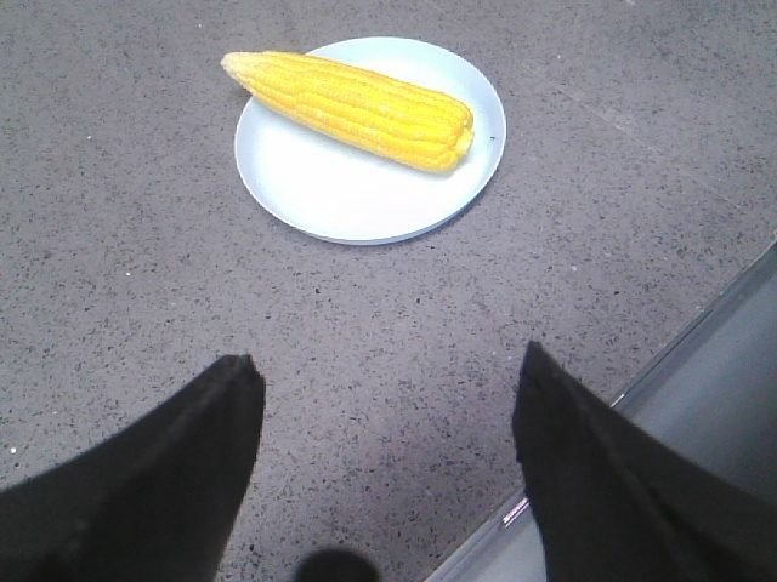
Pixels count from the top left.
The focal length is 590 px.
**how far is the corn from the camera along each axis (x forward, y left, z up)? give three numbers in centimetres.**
(36.8, -1.3, 8.7)

